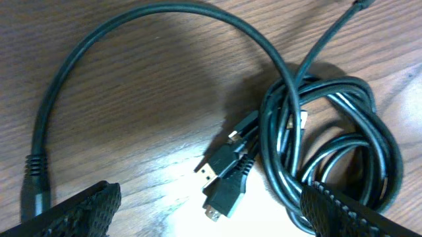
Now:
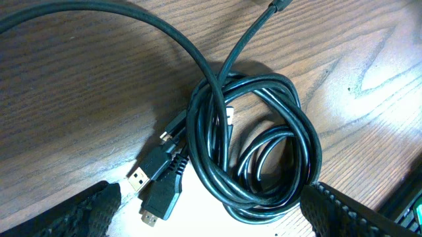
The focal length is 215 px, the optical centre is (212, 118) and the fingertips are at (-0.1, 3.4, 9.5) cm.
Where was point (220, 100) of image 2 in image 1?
[295, 101]
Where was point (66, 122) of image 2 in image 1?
[147, 115]
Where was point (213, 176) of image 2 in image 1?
[281, 179]
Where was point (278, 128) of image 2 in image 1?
[349, 136]
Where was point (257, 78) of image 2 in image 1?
[333, 81]
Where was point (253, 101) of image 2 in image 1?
[322, 105]
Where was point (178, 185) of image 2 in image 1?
[243, 186]
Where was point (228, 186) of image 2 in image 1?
[295, 191]
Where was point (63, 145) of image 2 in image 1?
[143, 137]
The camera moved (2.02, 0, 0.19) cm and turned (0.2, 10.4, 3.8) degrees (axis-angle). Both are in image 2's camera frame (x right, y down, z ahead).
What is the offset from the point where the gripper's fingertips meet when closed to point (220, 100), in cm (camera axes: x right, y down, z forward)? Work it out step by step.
In image 1: (295, 101)
Lens distortion: small
Corrected for the turn = (295, 101) rotated by (-0.2, -10.4, -3.8) degrees = (251, 99)
Parallax in x = 251 - 220 = 31 px
Pixels from centre = 251 - 212 = 39 px
Depth = (focal length × move right - pixels from centre × move ahead) / parallax = (215 × 2.02 - 39 × 0.19) / 31 = (434.3 - 7.41) / 31 = 426.89 / 31 = 13.8 cm
Right of the camera = (x - centre x) × depth / focal length = (220 - 212) × 13.8 / 215 = 0.5 cm
Down from the camera = (y - centre y) × depth / focal length = (100 - 118) × 13.8 / 215 = -1.2 cm
From the fingertips = (right, down, depth) - fingertips = (0.5, -1.2, 13.8) - (-0.1, 3.4, 9.5) = (0.6, -4.6, 4.3) cm
Between the fingers? no
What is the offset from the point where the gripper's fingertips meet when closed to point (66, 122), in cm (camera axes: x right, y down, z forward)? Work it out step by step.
In image 1: (147, 115)
Lens distortion: small
Corrected for the turn = (147, 115) rotated by (-0.2, -10.4, -3.8) degrees = (101, 122)
Parallax in x = 101 - 66 = 35 px
Pixels from centre = 101 - 212 = -111 px
Depth = (focal length × move right - pixels from centre × move ahead) / parallax = (215 × 2.02 - (-111) × 0.19) / 35 = (434.3 - (-21.09)) / 35 = 455.39 / 35 = 13.0 cm
Right of the camera = (x - centre x) × depth / focal length = (66 - 212) × 13.0 / 215 = -8.8 cm
Down from the camera = (y - centre y) × depth / focal length = (122 - 118) × 13.0 / 215 = 0.2 cm
From the fingertips = (right, down, depth) - fingertips = (-8.8, 0.2, 13.0) - (-0.1, 3.4, 9.5) = (-8.7, -3.2, 3.5) cm
Between the fingers? no
